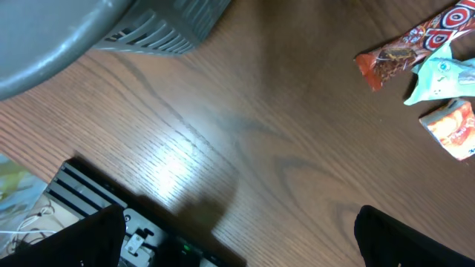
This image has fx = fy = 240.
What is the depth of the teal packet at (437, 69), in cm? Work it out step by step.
True size ≈ 5.8 cm
Edges: (435, 51), (442, 99)
Size in pixels = sqrt((442 - 435)^2 + (99 - 51)^2) = 49 px
Depth = focal length * true size / size in pixels = 240 * 5.8 / 49 = 28.4 cm
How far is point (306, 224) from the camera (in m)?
0.357
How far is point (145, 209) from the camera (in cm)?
34.6
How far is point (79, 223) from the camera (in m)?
0.075
